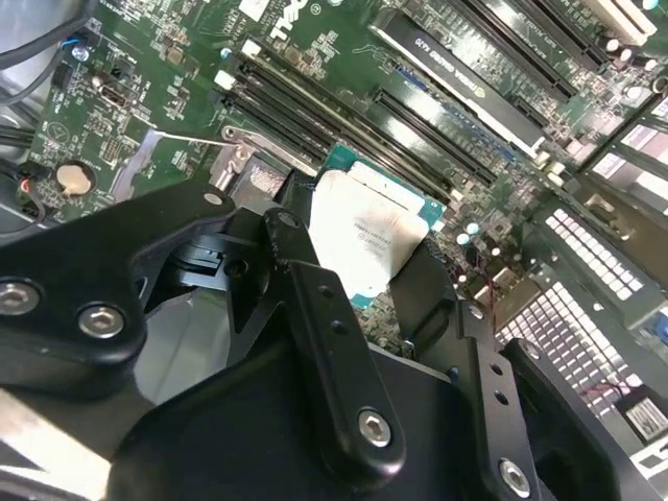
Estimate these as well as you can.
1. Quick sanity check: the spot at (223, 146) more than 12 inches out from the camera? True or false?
false
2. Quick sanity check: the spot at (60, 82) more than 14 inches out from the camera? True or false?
false
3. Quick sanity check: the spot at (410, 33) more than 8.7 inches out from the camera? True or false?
false
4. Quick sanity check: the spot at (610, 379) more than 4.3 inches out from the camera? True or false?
true
